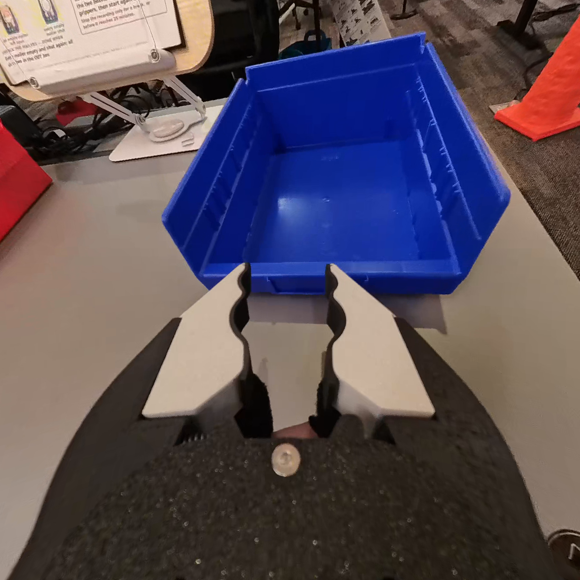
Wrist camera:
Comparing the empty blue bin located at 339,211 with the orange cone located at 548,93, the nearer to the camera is the empty blue bin.
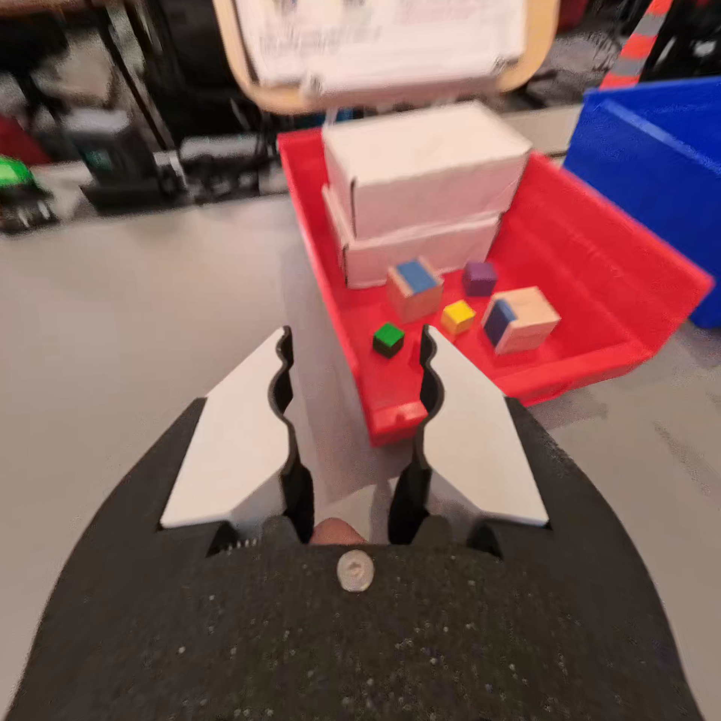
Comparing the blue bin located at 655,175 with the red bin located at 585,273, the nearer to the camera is the red bin.
